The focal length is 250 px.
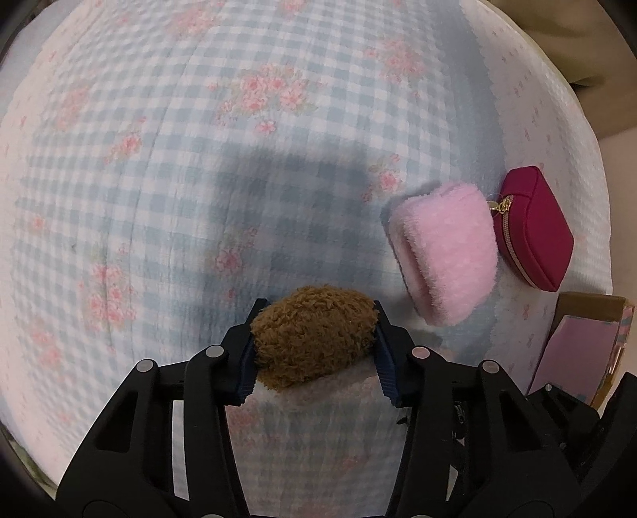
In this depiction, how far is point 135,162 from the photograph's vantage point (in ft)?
0.407

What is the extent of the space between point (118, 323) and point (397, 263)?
0.638 feet

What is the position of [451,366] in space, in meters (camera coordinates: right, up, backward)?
(0.049, -0.044, -0.071)

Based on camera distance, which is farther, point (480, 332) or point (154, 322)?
point (480, 332)

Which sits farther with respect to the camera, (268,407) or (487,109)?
(487,109)

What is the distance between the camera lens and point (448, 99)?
17.4cm

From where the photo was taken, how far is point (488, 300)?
16.9cm

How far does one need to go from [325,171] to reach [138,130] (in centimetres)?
13.9

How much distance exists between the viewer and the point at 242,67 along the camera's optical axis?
0.133m

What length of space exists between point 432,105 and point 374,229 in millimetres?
131

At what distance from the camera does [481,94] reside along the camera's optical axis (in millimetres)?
186

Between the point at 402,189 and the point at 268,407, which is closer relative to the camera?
the point at 268,407

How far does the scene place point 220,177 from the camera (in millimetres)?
137

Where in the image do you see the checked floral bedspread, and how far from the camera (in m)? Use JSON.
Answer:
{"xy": [159, 159], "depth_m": 0.128}

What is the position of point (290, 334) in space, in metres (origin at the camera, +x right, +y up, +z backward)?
(-0.011, -0.034, -0.089)

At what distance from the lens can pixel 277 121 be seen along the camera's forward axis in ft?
0.468

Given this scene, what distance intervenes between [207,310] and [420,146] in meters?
0.189

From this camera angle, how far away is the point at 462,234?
0.098m
